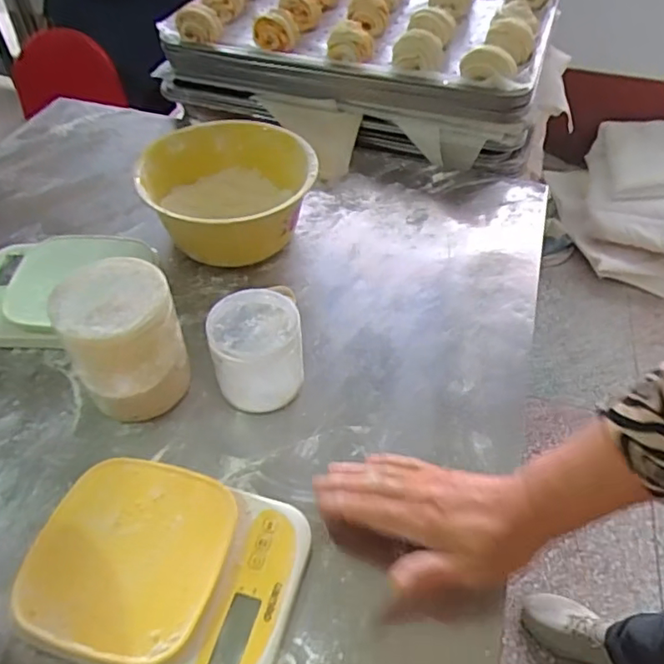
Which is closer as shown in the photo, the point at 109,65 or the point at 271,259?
the point at 271,259

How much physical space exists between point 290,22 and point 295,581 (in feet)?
2.699

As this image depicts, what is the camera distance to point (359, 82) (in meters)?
0.844

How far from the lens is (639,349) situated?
1617 millimetres

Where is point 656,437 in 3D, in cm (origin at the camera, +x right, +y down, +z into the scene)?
(20.8, 6.8, 36.8)

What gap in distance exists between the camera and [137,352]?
481mm

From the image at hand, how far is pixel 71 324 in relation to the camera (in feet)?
1.513

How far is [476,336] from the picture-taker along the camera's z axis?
0.618 metres

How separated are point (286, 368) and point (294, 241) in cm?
23.6

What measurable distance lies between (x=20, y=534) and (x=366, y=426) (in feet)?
1.006

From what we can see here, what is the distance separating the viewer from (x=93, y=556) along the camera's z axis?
16.85 inches

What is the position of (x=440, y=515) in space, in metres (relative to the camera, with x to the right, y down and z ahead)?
(0.079, 0.134, 0.420)

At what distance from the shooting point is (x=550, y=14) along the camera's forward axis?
91.9cm

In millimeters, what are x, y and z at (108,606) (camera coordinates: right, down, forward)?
(-158, 193, 404)

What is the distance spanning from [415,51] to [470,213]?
0.243 m

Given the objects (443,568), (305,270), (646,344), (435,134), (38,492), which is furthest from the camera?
(646,344)

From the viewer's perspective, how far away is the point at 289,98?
2.919ft

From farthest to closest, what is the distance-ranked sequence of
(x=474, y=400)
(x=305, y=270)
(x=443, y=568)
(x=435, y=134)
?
(x=435, y=134) > (x=305, y=270) > (x=474, y=400) > (x=443, y=568)

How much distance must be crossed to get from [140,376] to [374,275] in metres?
0.303

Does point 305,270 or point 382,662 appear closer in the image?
point 382,662

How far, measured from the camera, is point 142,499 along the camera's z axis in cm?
45.8

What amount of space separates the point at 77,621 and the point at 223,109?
2.559 ft

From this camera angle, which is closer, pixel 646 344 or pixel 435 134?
pixel 435 134
